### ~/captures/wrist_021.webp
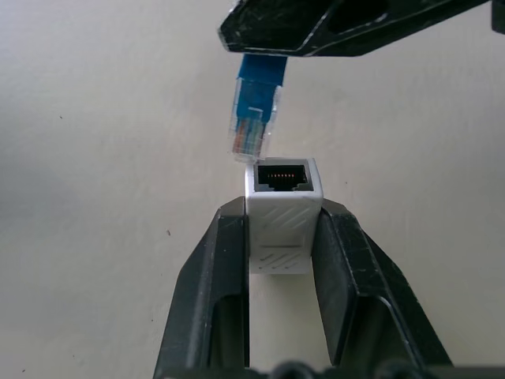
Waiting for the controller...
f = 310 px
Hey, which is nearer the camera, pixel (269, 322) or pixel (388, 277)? Pixel (388, 277)
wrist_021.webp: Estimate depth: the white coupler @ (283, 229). Approx. 0.088 m
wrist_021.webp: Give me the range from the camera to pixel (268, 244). Approx. 0.092 m
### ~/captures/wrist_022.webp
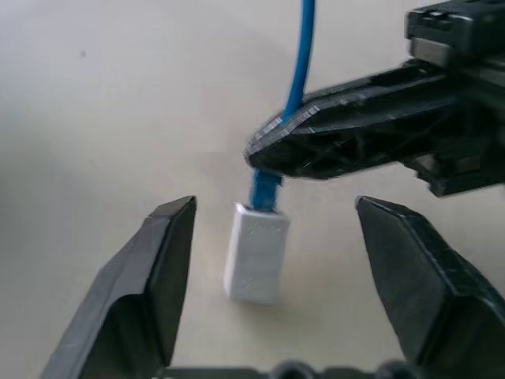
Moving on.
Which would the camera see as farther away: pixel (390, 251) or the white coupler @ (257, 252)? The white coupler @ (257, 252)
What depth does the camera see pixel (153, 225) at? Approx. 0.075 m
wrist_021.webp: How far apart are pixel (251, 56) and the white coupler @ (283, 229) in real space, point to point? Approx. 0.047 m
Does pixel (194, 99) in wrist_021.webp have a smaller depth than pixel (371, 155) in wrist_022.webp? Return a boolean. False
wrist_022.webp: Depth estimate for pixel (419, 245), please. Approx. 0.070 m
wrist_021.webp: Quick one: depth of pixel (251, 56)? Approx. 0.077 m
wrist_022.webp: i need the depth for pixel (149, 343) Approx. 0.066 m
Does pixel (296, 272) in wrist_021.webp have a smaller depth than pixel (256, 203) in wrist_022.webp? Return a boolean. True
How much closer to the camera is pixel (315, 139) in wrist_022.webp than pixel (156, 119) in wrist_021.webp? 0.024 m
